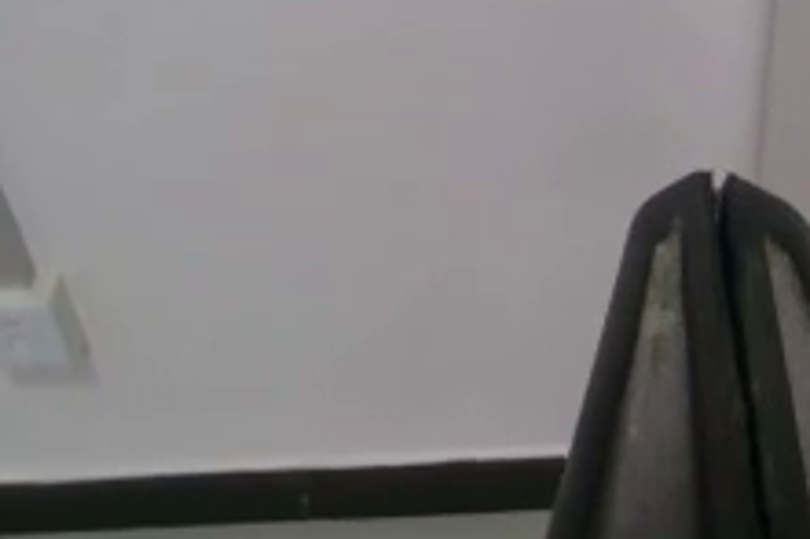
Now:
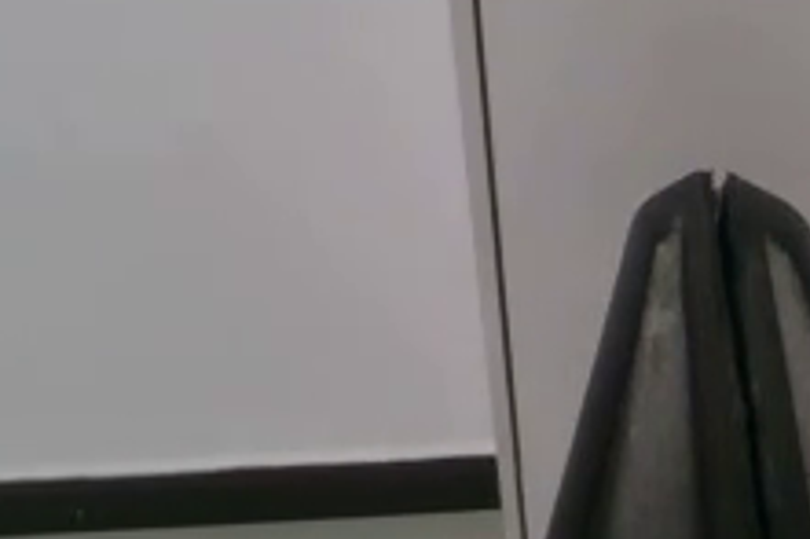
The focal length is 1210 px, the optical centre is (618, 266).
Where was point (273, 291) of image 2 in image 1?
[526, 291]
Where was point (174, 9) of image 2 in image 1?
[479, 24]
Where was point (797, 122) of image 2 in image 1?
out of view
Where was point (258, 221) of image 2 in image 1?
[523, 225]
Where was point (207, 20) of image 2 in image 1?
[508, 34]
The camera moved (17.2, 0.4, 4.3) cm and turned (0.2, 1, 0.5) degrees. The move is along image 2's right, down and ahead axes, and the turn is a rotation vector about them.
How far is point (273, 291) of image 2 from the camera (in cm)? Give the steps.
In image 1: (526, 291)
Lens distortion: small
Corrected for the turn = (526, 291) rotated by (-0.2, -1, -0.5) degrees = (505, 296)
Disparity in x = 505 - 273 = 232 px
Pixels from centre = 505 - 618 = -113 px
Depth = (focal length · move right - pixels from centre · move ahead) / disparity = (1210 · 17.2 - (-113) · 4.3) / 232 = (20812 - (-485.9)) / 232 = 21297.9 / 232 = 91.8 cm
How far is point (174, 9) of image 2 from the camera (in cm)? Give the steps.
In image 1: (479, 24)
Lens distortion: small
Corrected for the turn = (479, 24) rotated by (-0.2, -1, -0.5) degrees = (456, 29)
Disparity in x = 456 - 174 = 282 px
Pixels from centre = 456 - 618 = -162 px
Depth = (focal length · move right - pixels from centre · move ahead) / disparity = (1210 · 17.2 - (-162) · 4.3) / 282 = (20812 - (-696.6)) / 282 = 21508.6 / 282 = 76.3 cm
